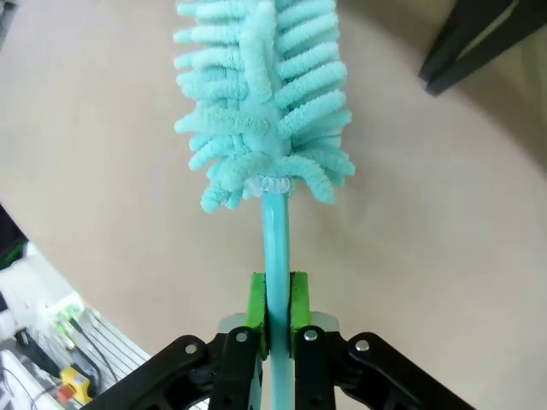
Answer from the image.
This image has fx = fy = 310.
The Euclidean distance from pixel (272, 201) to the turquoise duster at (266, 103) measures 35 mm.
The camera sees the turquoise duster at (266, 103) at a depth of 102 mm.
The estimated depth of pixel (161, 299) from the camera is 307 mm.
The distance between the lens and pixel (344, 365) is 90 mm.
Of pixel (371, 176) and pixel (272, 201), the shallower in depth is pixel (272, 201).
